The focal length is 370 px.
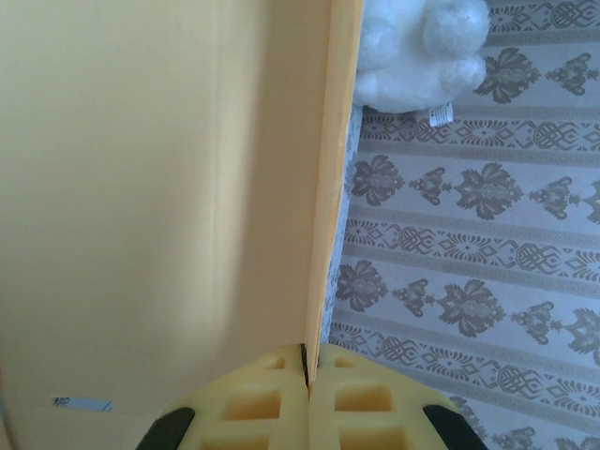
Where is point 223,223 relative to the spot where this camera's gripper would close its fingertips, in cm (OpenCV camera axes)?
(-3.7, -3.6, 7.5)

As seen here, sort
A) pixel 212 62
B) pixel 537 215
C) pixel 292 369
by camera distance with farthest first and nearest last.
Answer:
pixel 537 215, pixel 212 62, pixel 292 369

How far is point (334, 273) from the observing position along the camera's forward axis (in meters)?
0.45

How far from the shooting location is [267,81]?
5.96 inches

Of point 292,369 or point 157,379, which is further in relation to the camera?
point 157,379

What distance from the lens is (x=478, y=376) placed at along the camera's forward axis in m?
0.43

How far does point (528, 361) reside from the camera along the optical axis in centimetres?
40.9

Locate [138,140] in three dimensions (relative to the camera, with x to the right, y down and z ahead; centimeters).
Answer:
(-8.0, -4.1, 17.6)

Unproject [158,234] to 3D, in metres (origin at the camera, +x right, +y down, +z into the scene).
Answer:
(-0.073, 0.005, 0.184)

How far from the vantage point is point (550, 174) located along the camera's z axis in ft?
1.36

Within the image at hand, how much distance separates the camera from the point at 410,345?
1.503 feet

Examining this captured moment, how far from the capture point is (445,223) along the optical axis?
452 millimetres

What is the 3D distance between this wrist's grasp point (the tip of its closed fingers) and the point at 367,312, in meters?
0.41

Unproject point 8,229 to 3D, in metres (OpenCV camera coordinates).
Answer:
(-0.150, 0.002, 0.185)

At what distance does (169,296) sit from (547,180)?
42.5 cm

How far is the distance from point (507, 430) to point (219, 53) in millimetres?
482

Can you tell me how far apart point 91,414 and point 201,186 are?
0.497ft

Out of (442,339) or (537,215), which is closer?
(537,215)

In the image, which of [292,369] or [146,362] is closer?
[292,369]

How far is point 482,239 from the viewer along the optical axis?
1.429 ft

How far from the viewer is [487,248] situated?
0.43 metres

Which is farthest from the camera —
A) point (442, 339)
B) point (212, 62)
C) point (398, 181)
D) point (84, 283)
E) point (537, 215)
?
point (398, 181)

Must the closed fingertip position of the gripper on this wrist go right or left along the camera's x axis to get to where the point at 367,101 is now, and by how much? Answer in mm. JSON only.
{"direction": "right", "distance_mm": 68}

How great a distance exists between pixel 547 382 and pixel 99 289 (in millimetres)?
455

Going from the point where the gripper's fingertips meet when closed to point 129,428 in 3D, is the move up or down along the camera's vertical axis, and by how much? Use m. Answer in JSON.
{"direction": "down", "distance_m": 0.080}

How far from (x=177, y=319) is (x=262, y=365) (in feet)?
0.40

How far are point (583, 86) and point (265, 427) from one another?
0.51 metres
